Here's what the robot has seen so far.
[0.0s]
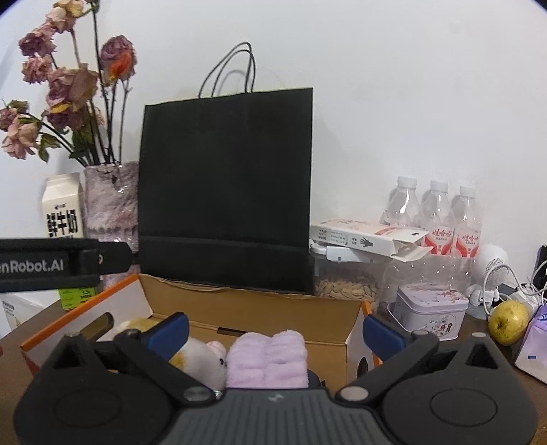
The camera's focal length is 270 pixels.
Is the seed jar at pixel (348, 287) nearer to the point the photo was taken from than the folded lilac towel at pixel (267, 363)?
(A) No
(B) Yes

(A) No

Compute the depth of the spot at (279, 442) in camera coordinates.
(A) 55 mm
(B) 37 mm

(B) 37 mm

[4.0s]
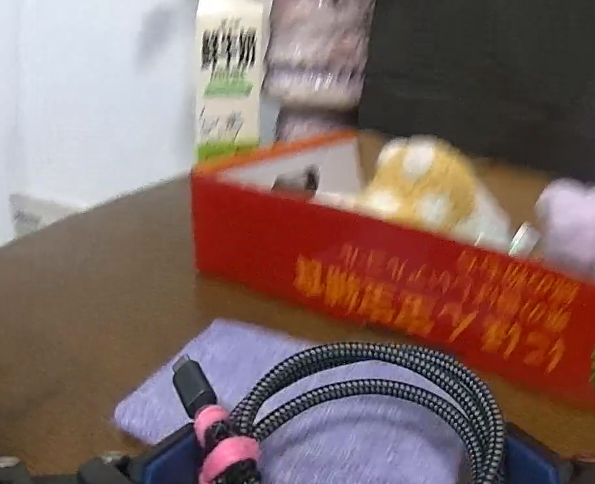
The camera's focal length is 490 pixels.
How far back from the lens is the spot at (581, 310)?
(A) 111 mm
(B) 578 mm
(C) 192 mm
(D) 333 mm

(C) 192 mm

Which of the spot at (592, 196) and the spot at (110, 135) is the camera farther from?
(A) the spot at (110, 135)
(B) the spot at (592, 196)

(A) the spot at (110, 135)

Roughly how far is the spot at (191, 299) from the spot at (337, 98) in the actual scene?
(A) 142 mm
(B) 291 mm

(B) 291 mm

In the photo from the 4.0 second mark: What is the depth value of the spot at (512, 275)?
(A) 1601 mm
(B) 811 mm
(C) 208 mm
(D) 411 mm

(C) 208 mm

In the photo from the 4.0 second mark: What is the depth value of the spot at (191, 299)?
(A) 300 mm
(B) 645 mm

(A) 300 mm

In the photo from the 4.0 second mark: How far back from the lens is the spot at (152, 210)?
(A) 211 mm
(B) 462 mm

(B) 462 mm

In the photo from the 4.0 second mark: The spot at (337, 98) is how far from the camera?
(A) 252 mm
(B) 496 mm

(B) 496 mm

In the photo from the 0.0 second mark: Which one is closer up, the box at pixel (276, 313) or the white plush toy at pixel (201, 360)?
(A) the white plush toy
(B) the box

(A) the white plush toy

